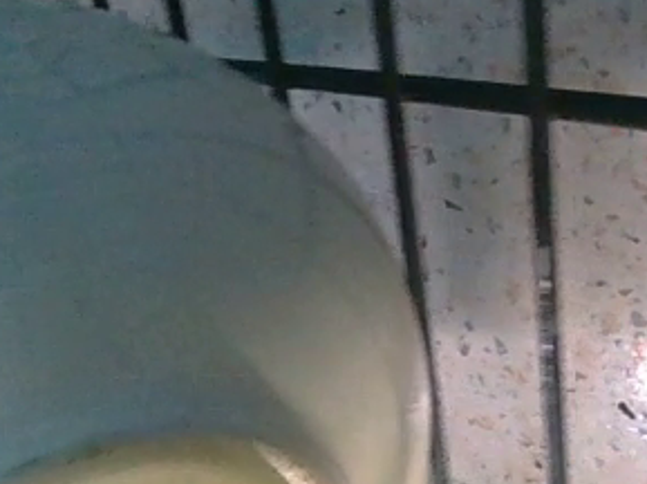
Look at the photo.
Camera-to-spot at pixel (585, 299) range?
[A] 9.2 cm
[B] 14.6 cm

[B] 14.6 cm

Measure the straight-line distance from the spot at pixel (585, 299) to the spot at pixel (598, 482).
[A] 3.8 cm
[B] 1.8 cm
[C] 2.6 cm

[A] 3.8 cm

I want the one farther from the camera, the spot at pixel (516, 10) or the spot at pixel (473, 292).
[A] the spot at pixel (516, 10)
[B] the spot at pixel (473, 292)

[B] the spot at pixel (473, 292)

